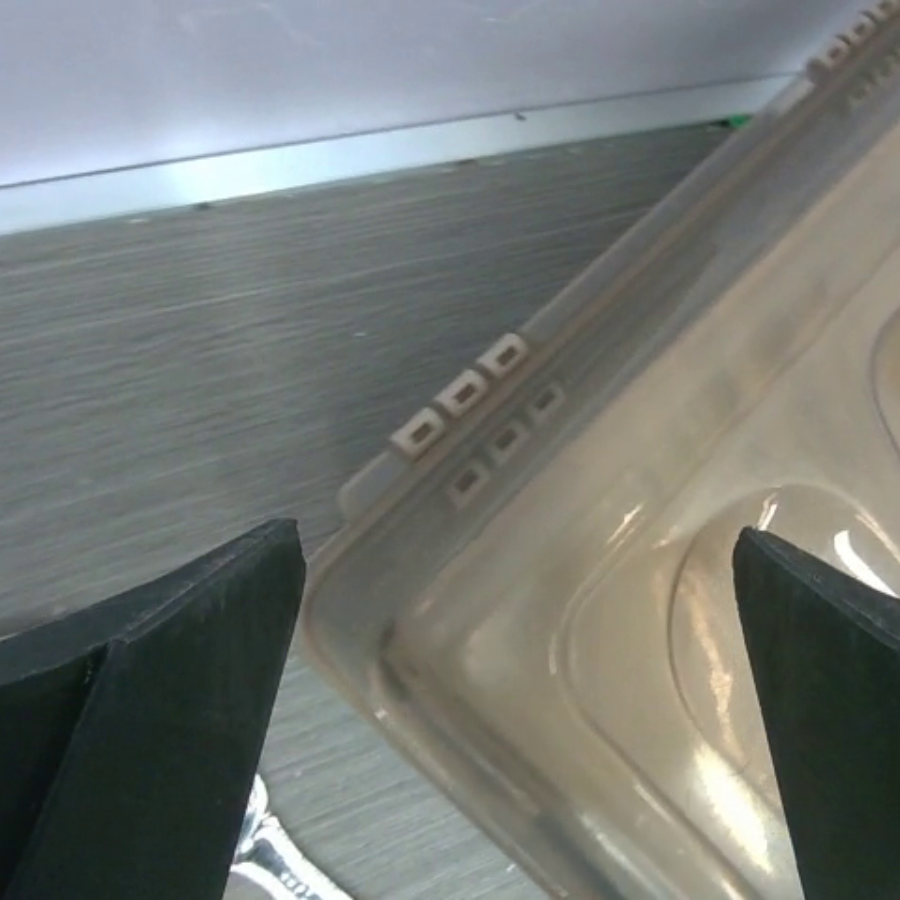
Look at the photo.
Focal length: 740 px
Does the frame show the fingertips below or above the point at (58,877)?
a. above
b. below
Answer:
a
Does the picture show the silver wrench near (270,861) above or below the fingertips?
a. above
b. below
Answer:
b
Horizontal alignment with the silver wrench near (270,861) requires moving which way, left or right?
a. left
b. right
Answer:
a
